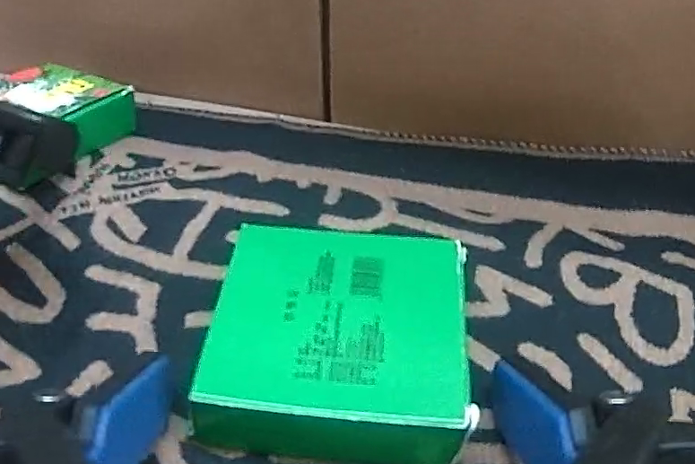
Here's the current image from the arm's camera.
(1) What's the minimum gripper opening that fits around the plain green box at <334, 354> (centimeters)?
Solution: about 5.8 centimetres
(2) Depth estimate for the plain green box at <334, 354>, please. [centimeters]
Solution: about 14.0 centimetres
